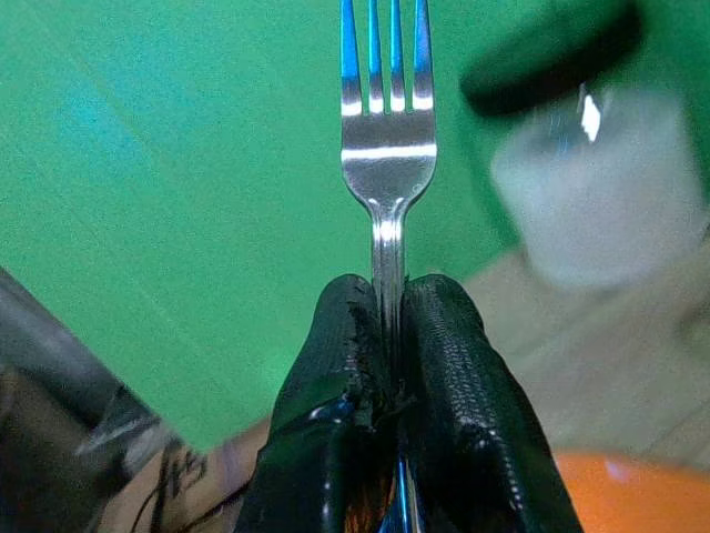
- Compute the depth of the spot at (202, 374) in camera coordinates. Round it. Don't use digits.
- thirty-seven centimetres
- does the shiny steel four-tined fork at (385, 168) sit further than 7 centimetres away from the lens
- yes
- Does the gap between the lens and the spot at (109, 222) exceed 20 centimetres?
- yes
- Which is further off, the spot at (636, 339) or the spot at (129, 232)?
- the spot at (129, 232)
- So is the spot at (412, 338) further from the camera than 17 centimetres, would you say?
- no
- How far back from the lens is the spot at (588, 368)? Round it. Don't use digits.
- twenty-five centimetres
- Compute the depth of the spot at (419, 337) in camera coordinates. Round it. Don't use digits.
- seven centimetres
